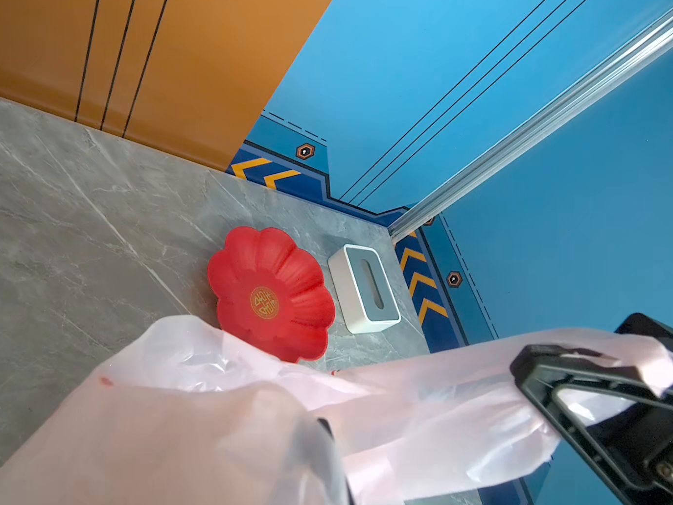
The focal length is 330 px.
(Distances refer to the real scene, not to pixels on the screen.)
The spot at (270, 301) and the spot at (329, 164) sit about 13.9 inches from each other.
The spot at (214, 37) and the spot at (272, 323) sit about 17.6 inches from each other.
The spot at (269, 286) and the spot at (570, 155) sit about 29.1 inches from each other.
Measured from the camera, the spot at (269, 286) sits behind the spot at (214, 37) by 5.3 inches.
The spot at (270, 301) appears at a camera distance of 24.1 inches.
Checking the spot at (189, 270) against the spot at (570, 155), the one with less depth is the spot at (189, 270).
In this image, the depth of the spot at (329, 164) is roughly 31.2 inches.
